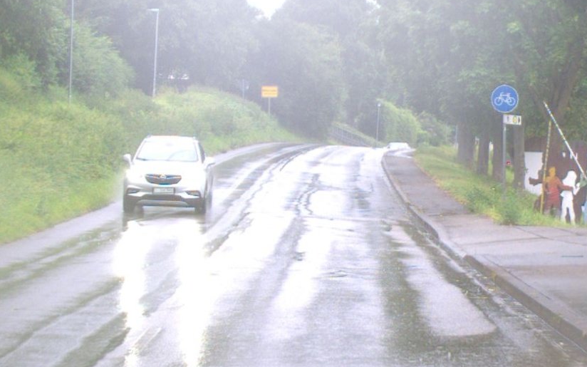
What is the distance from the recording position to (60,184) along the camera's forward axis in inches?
1934

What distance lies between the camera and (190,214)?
174ft

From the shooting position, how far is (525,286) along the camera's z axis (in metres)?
27.7

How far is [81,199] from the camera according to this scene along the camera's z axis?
1937 inches

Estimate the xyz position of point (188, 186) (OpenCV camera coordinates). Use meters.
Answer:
(-2.27, 0.06, 52.73)

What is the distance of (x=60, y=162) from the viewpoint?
2126 inches

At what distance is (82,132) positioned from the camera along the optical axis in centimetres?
6589

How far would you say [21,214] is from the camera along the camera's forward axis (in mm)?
41331

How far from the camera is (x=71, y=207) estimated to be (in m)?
44.5

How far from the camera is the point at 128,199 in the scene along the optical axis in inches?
2175

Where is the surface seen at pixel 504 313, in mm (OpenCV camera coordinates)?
(2088, 1277, 24134)

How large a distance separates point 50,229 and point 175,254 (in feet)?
39.2

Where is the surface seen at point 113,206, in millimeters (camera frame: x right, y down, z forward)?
(-3832, 488, 52098)
